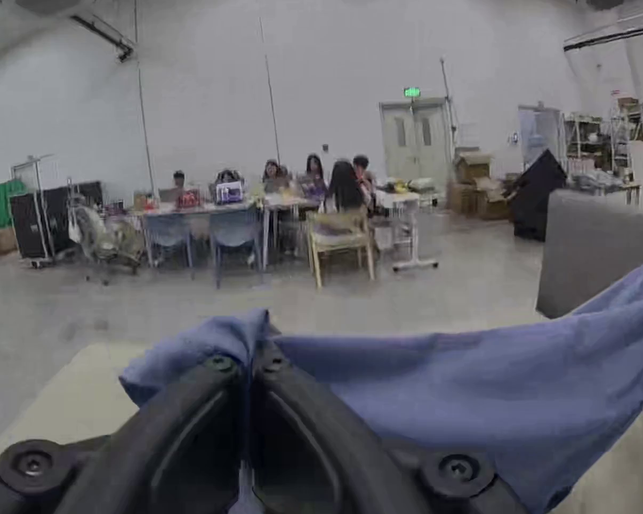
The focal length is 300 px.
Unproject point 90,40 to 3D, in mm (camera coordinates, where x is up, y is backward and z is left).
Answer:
(4665, -3993, 4765)

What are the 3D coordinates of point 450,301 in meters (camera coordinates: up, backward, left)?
(-0.383, -2.422, -1.078)

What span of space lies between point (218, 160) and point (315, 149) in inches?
73.25

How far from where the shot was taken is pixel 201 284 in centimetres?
306.0

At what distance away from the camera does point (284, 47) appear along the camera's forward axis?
15.799 feet

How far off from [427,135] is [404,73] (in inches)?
52.88

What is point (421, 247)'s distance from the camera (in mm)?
3849

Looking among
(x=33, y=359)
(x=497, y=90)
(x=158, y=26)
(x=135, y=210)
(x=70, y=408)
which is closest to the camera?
(x=70, y=408)

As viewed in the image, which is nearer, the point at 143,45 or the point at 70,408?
the point at 70,408

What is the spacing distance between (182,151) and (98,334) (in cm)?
426.7

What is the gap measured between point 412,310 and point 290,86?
4.673 m

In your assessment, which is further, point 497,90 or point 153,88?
point 497,90

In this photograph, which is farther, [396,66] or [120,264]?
[396,66]

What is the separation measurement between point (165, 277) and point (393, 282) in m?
2.543

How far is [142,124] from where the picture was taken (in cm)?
483.3

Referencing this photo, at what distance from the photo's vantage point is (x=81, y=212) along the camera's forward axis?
2636 mm

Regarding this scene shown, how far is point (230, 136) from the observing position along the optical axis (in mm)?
5179

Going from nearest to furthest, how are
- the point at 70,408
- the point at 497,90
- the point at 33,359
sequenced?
the point at 70,408 < the point at 33,359 < the point at 497,90

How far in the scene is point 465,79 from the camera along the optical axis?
5.472m

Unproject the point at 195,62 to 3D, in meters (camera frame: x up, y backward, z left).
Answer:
(3.744, -4.627, 2.277)

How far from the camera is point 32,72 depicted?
3846 mm

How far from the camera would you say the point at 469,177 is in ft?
17.990

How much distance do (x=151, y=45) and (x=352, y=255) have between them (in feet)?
18.385
